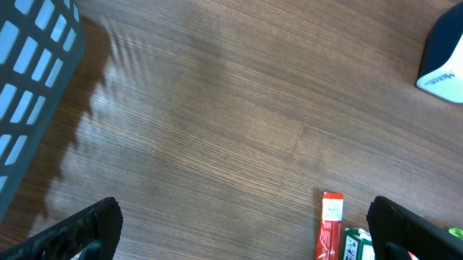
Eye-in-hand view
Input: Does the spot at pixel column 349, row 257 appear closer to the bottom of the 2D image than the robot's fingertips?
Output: Yes.
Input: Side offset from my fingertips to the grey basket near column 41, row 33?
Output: 15.7 centimeters left.
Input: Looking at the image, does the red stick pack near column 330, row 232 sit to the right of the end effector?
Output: Yes.
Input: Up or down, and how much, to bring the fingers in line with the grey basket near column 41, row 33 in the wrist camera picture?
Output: 5.0 centimeters up.
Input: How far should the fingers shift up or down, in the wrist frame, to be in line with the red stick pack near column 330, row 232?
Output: 17.8 centimeters down.
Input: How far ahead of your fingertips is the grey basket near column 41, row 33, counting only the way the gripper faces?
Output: 12.9 centimeters.
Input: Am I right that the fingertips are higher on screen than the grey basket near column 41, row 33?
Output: No.
